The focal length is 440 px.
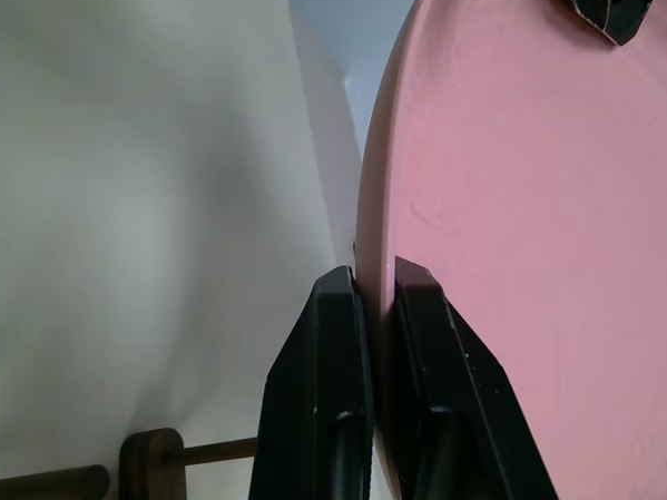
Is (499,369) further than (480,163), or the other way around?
(480,163)

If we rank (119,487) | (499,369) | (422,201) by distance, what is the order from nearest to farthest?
(499,369) < (422,201) < (119,487)

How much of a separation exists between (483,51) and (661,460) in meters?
0.149

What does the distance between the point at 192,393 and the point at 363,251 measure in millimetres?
223

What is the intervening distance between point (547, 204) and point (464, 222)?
3.5 cm

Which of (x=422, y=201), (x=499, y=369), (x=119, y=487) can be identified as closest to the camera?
(x=499, y=369)

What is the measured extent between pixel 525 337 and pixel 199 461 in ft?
0.555

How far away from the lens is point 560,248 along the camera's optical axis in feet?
0.447

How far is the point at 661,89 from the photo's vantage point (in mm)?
172

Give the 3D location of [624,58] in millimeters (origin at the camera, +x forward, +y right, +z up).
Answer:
(160, 105, 70)

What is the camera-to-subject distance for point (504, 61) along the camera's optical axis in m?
0.128

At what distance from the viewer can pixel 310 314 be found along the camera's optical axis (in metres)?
0.071

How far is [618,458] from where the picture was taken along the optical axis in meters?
0.145

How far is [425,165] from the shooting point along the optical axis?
111 millimetres

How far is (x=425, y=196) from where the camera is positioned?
0.110 metres

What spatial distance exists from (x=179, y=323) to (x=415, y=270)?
0.225 meters

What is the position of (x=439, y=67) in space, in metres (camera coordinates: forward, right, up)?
(0.112, 0.027, 0.047)

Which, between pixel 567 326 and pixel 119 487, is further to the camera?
pixel 119 487

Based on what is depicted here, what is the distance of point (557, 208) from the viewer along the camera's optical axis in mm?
137

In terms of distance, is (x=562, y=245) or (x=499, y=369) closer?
(x=499, y=369)

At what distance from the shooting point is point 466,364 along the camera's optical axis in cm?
6.5

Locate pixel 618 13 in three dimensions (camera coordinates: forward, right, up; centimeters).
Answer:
(14.9, 9.6, 8.0)

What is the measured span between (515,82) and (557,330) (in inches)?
2.96
